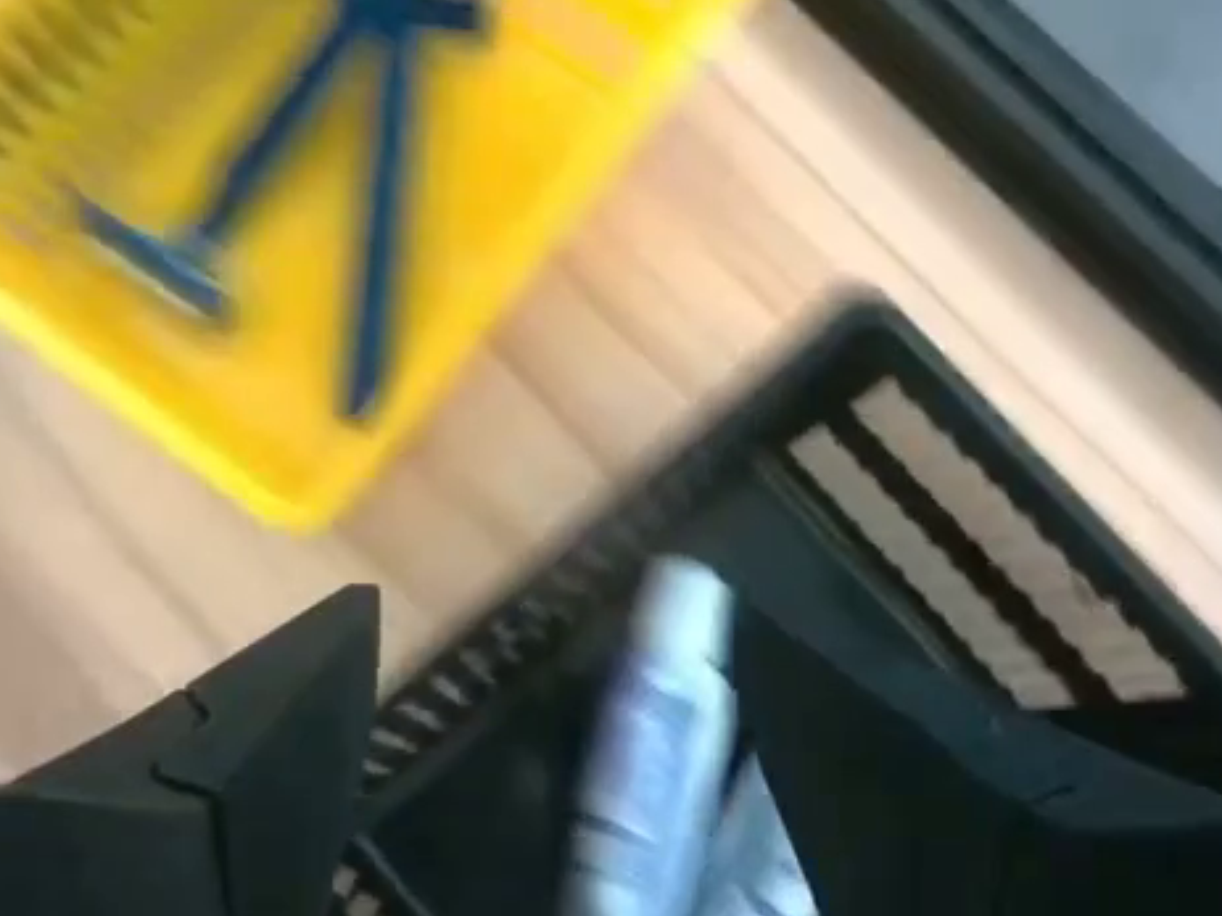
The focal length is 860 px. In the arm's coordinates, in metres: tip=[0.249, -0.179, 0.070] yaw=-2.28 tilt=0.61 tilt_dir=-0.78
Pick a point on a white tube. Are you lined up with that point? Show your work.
White tube: pixel (661, 706)
Where the gripper would land, going straight down: (536, 642)
Gap right in the picture ≈ 0.022 m
Gap up in the picture ≈ -0.012 m
Picture right, in the arm's axes = (cos(yaw), sin(yaw)) = (cos(-2.28), sin(-2.28)) = (-0.651, -0.759)
Picture up, in the arm's axes = (-sin(yaw), cos(yaw)) = (0.759, -0.651)
Move = gap right * picture right + gap up * picture up = 0.022 * (-0.651, -0.759) + (-0.012) * (0.759, -0.651) = (-0.023, -0.009) m
Target = tip + move = (0.249, -0.179) + (-0.023, -0.009) = (0.226, -0.188) m
Length of the move = sqrt((-0.023)^2 + (-0.009)^2) = 0.025 m
Lined up (within 0.02 m)? 0.025 >= 0.02, so no
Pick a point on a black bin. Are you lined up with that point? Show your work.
Black bin: pixel (977, 521)
Where the gripper would land, going straight down: (536, 642)
Gap right in the picture ≈ 0.085 m
Gap up in the picture ≈ 0.023 m
Picture right, in the arm's axes = (cos(yaw), sin(yaw)) = (cos(-2.28), sin(-2.28)) = (-0.651, -0.759)
Picture up, in the arm's axes = (-sin(yaw), cos(yaw)) = (0.759, -0.651)
Move = gap right * picture right + gap up * picture up = 0.085 * (-0.651, -0.759) + 0.023 * (0.759, -0.651) = (-0.038, -0.079) m
Target = tip + move = (0.249, -0.179) + (-0.038, -0.079) = (0.211, -0.258) m
Length of the move = sqrt((-0.038)^2 + (-0.079)^2) = 0.088 m
Lined up (within 0.02 m)? 0.088 >= 0.02, so no
